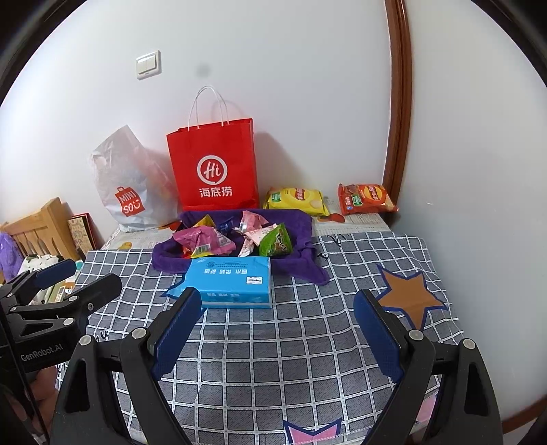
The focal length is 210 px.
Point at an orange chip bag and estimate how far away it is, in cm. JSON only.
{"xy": [358, 198], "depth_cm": 62.5}
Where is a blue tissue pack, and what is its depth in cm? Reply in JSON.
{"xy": [226, 281], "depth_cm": 34.4}
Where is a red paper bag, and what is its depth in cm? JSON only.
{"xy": [213, 161], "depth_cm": 51.1}
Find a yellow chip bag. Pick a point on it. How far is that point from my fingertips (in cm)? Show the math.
Where the fingertips would meet: pixel (279, 291), depth ≈ 12.9 cm
Yellow chip bag: pixel (306, 200), depth ≈ 61.9 cm
Ahead = object depth - fingertip depth = 61.9 - 12.9 = 49.0 cm
Right of the fingertips ≈ 8.5 cm
Down from the fingertips ≈ -13.5 cm
Distance = √(ahead² + right² + down²) = √(49.0² + 8.5² + (-13.5)²) = 51.5 cm
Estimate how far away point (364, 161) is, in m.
0.659
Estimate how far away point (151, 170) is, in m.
0.505
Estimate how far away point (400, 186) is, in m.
0.648
